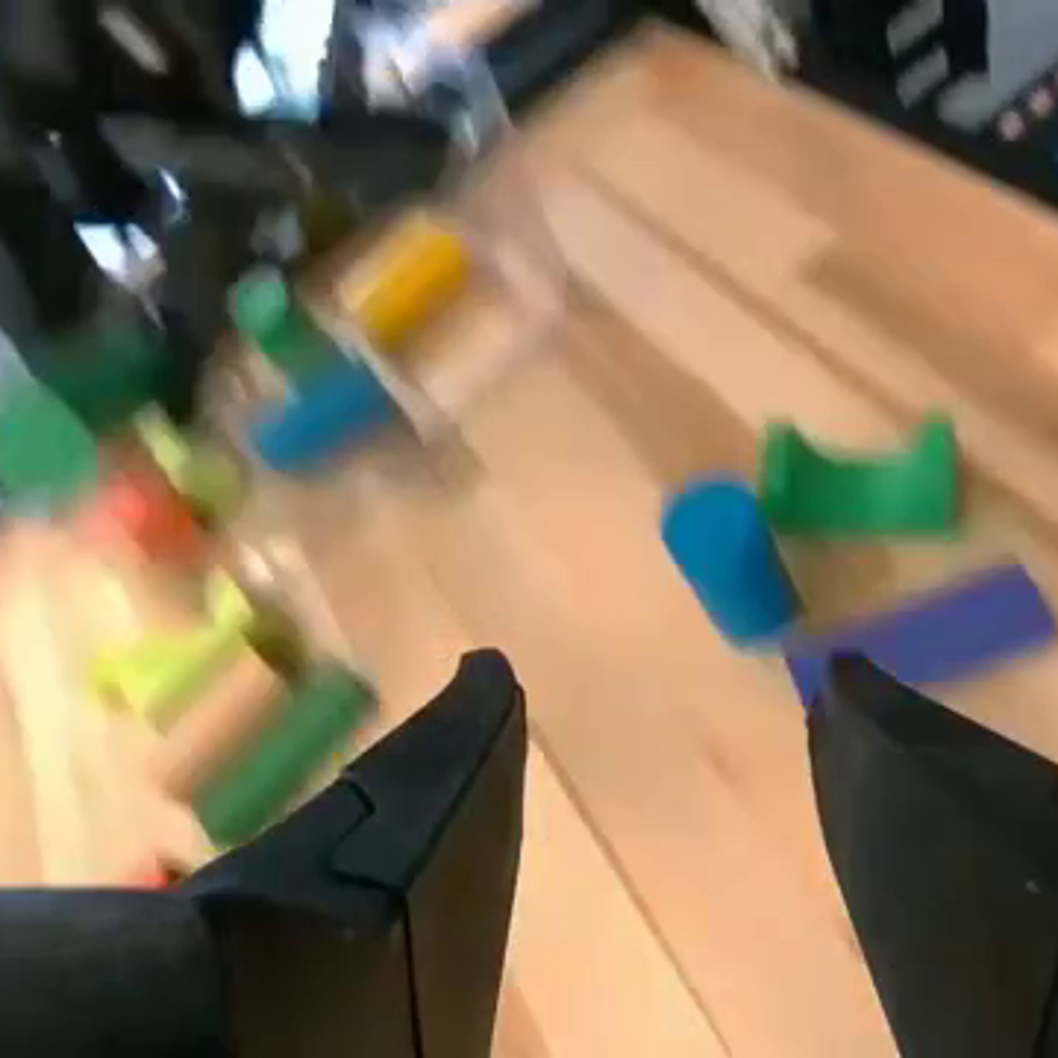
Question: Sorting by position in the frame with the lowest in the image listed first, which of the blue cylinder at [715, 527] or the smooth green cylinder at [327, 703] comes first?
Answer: the smooth green cylinder

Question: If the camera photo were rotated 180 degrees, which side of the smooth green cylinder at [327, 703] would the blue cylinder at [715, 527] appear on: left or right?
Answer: left

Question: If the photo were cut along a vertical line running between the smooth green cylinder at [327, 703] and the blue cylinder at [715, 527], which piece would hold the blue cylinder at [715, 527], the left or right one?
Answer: right

